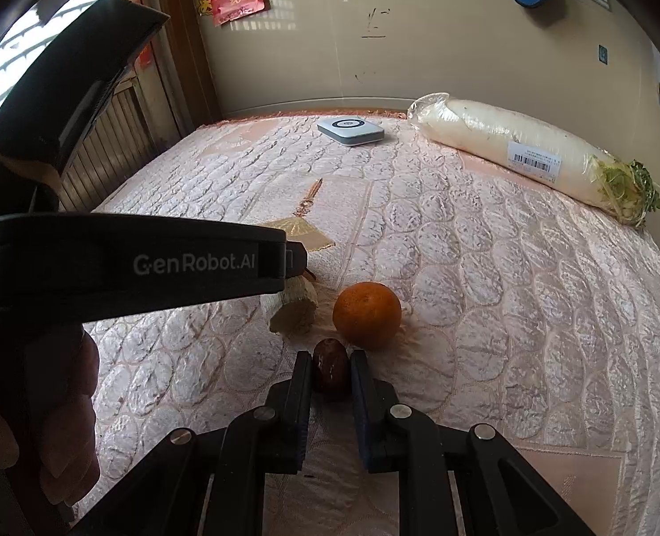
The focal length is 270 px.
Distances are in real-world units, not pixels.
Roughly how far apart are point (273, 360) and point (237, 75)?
781mm

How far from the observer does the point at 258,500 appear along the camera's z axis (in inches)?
1.77

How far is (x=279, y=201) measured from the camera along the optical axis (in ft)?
0.78

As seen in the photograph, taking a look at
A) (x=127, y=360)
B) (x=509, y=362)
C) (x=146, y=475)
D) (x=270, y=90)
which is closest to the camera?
(x=146, y=475)

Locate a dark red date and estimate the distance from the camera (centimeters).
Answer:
(331, 369), 10.8 centimeters

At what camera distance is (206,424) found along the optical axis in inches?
4.24

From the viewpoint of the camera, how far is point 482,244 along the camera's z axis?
0.568 ft

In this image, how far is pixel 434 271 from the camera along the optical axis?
16.0 centimetres

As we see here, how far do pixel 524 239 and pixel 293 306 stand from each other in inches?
7.02

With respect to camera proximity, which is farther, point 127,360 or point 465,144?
point 465,144

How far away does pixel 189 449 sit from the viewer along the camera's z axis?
0.06 meters

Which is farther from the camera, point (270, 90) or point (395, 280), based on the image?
point (270, 90)

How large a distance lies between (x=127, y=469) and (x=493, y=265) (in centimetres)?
25.7

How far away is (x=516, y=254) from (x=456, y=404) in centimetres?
12.1

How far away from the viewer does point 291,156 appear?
30.6cm

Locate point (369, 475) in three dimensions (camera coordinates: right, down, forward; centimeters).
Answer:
(1.7, 8.5, 8.8)

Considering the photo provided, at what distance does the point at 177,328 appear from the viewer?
0.15 metres

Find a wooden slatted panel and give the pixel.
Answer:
(100, 153)

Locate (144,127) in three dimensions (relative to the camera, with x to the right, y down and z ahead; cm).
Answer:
(-46.1, -37.0, 50.4)
